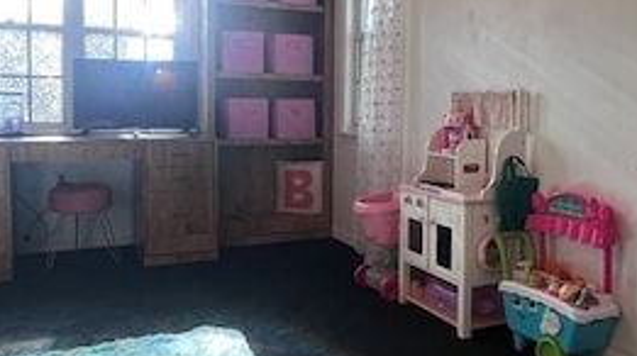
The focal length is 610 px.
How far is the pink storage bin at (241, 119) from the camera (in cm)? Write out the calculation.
Opposite edges: (218, 120), (269, 120)
True size ≈ 36.6 cm
Apparent size = 269 - 218 = 51 px
Distance = focal length · true size / apparent size = 610 · 36.6 / 51 = 437.8 cm
